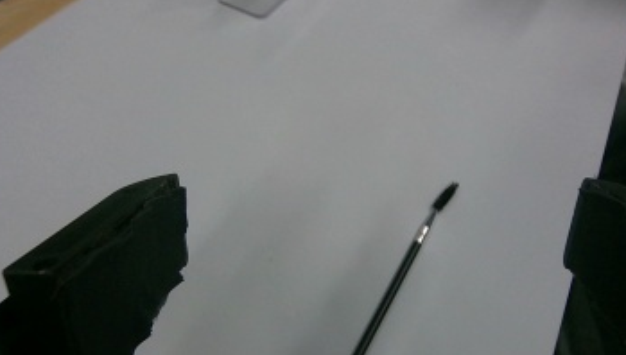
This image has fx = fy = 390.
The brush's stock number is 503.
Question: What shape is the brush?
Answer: It is long, thin and straight, with a narrow bristled tip.

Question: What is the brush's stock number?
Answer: 503

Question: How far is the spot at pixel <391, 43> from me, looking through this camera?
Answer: 36.4 cm

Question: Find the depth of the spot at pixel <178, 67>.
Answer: 35.3 cm

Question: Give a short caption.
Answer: Gripper above a thin black brush on white

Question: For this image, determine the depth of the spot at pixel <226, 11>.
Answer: 39.2 cm

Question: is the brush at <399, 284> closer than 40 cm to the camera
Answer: yep

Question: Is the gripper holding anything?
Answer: No, its jaws are empty.

